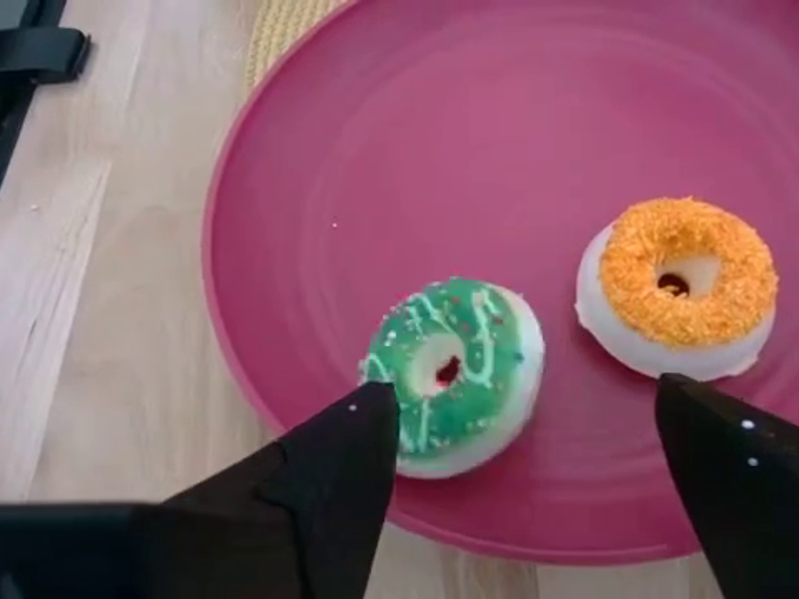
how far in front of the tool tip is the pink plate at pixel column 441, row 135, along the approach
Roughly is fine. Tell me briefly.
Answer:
Still 96 millimeters.
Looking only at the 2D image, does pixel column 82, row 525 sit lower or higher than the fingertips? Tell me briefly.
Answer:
In the 2D image, pixel column 82, row 525 appears lower than the fingertips.
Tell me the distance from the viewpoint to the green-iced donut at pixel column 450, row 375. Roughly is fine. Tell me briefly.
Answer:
I'd estimate 127 millimeters.
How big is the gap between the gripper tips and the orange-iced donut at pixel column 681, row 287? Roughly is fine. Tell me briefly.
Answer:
It's 54 millimeters.
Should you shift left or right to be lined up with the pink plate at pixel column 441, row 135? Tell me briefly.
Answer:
Left for the pink plate at pixel column 441, row 135.
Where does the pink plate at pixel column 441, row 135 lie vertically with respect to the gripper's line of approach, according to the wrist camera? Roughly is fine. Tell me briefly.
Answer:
Jog 44 millimeters up.
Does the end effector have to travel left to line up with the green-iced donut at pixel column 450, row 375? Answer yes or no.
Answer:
Yes.
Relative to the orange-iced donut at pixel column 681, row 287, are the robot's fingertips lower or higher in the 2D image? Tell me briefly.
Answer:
The robot's fingertips are lower in the 2D image.
